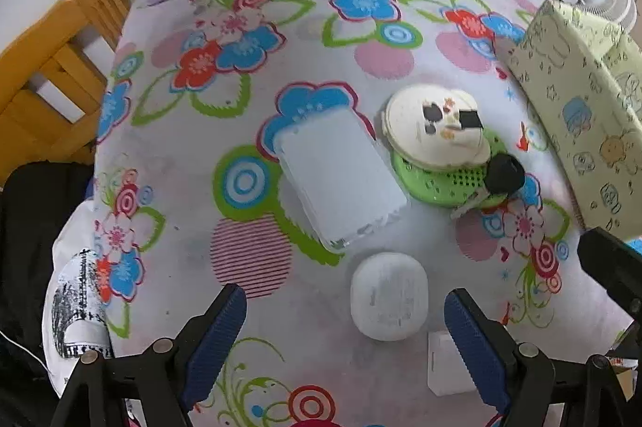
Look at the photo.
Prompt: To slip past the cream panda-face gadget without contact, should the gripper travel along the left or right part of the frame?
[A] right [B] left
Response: B

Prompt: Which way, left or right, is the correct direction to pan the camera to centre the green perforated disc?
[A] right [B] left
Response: A

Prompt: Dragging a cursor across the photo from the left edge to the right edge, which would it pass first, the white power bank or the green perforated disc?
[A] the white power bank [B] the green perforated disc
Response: A

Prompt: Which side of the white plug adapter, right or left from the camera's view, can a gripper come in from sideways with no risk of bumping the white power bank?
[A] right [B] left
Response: A

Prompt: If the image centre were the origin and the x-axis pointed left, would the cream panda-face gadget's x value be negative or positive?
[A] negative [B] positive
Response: A

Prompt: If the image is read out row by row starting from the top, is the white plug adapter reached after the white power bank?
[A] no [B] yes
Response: B

